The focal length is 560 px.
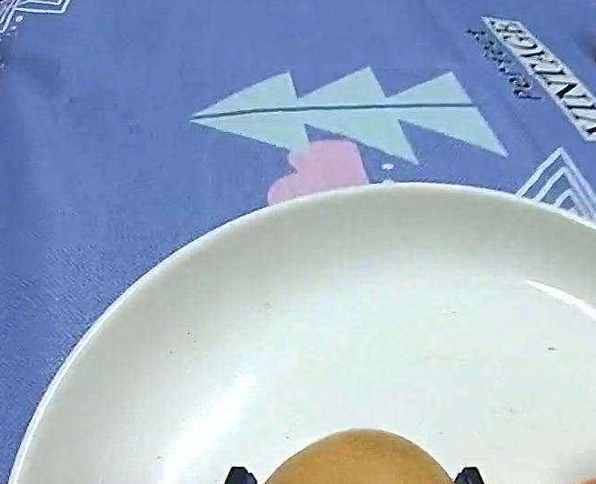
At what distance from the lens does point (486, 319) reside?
19.1 cm

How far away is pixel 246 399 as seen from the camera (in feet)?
0.551

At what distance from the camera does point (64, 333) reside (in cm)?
19.8

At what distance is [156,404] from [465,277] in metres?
0.116

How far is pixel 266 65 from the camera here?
341 millimetres

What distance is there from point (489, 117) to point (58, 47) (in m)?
0.300

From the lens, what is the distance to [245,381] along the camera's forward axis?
17.1 centimetres

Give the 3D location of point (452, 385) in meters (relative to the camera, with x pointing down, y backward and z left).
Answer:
(0.047, -0.175, -0.051)

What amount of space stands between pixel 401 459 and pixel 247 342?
8.8 centimetres

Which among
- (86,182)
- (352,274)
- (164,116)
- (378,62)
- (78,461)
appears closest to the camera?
(78,461)

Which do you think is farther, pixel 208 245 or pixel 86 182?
pixel 86 182

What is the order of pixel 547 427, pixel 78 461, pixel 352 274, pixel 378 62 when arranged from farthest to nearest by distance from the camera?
1. pixel 378 62
2. pixel 352 274
3. pixel 547 427
4. pixel 78 461

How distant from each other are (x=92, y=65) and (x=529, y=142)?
0.278 meters

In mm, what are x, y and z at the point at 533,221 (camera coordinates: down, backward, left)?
(-10, -196, -87)

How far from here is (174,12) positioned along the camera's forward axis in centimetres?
40.2

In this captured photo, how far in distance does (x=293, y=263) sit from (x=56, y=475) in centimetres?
10.2

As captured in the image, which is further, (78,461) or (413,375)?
(413,375)

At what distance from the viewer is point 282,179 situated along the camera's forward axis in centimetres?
25.9

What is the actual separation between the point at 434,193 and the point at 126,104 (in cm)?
19.8

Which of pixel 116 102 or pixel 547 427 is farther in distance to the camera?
pixel 116 102

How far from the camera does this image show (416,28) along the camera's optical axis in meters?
0.388

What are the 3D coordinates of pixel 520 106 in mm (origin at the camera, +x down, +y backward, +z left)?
(-87, -317, -133)

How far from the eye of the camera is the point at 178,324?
16.8cm
